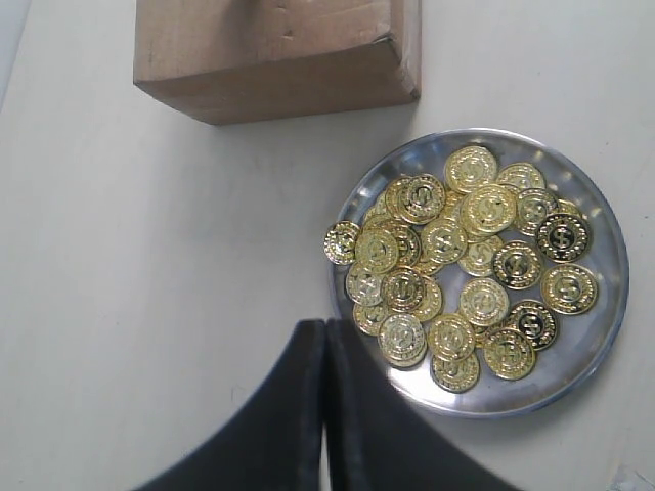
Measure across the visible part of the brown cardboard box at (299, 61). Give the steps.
Physical span ≈ 20.7 cm
Endpoints: (134, 61), (419, 61)
Apparent span = 419 - 134 = 285 px
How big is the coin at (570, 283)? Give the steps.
Physical span ≈ 3.3 cm
Endpoints: (570, 264), (570, 313)
Apparent span = 313 - 264 = 49 px
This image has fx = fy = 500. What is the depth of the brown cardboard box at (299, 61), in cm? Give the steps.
Depth = focal length × physical span / apparent span = 500 × 20.7 / 285 = 36.3 cm
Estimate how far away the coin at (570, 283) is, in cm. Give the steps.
Depth = focal length × physical span / apparent span = 500 × 3.3 / 49 = 33.7 cm
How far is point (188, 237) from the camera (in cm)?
46.4
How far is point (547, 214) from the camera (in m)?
0.349
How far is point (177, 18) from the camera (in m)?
0.361
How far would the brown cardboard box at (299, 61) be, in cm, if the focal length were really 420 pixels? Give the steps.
Depth = focal length × physical span / apparent span = 420 × 20.7 / 285 = 30.5 cm
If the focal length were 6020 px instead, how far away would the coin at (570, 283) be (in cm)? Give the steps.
Depth = focal length × physical span / apparent span = 6020 × 3.3 / 49 = 405.4 cm
